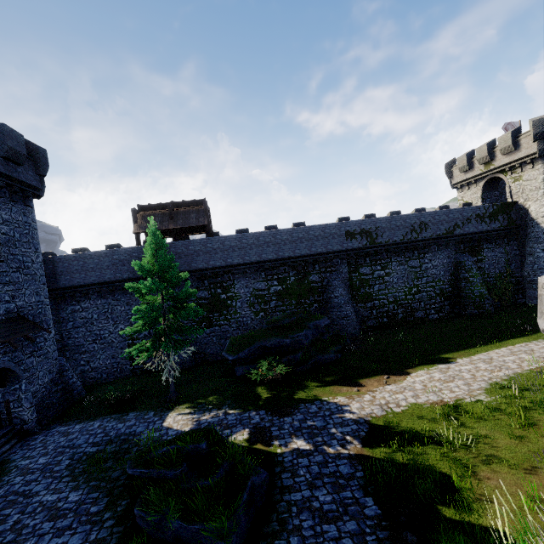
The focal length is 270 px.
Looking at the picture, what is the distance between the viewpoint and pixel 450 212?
26203mm

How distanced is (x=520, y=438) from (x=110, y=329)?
2553 cm

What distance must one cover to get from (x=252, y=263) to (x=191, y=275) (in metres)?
5.36

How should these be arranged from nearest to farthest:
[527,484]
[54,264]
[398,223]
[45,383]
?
[527,484] → [45,383] → [54,264] → [398,223]

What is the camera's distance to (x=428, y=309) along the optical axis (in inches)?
1045

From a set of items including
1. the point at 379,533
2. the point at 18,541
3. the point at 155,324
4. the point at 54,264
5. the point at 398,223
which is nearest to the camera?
the point at 379,533

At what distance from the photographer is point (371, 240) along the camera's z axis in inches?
989

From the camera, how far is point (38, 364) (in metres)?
16.2

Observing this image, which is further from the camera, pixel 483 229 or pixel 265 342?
pixel 483 229

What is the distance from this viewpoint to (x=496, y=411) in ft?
35.6

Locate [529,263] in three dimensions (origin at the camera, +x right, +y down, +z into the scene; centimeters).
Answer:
(2489, -86, 2633)

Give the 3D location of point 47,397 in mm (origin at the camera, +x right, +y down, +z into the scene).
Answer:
(-13587, 7577, 16438)

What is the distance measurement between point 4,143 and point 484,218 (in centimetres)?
3751

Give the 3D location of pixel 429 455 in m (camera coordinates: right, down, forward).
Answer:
(5.36, 6.23, 9.25)

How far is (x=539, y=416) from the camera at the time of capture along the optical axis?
9.98m

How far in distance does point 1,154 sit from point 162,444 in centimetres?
1754

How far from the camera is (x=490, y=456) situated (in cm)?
860

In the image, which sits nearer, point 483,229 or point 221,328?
point 221,328

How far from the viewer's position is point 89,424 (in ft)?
48.0

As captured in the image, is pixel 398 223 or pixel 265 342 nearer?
pixel 265 342

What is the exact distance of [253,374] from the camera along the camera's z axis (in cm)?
1620

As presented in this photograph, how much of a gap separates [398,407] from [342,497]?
19.0 feet

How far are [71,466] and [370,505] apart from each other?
12.0 metres
